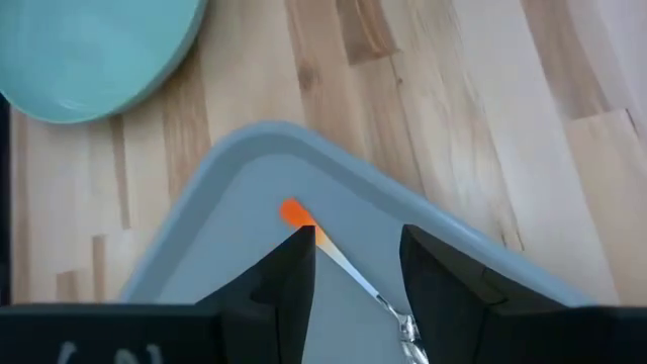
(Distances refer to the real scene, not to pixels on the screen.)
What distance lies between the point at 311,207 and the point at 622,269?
0.207m

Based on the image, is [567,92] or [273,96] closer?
[567,92]

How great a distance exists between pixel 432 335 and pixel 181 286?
0.247 meters

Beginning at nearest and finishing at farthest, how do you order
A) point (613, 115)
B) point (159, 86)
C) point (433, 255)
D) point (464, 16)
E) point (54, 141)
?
point (433, 255)
point (613, 115)
point (464, 16)
point (159, 86)
point (54, 141)

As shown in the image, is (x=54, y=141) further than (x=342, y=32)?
Yes

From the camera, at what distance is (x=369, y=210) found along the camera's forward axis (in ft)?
0.800

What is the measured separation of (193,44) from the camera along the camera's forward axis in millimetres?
307

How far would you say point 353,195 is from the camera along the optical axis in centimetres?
24.8

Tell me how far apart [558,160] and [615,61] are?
7.8cm

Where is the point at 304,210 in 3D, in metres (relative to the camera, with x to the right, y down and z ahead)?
(-0.017, 0.020, 0.255)

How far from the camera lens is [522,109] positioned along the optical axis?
0.230 m

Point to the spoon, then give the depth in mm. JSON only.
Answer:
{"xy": [342, 261], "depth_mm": 242}

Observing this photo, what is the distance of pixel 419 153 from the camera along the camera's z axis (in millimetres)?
243

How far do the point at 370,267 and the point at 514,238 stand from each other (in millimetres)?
100

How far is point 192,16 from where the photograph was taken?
0.269m

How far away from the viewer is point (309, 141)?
9.54 inches

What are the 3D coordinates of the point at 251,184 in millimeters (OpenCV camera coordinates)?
(-63, 0, 270)

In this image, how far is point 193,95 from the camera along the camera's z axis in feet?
0.979
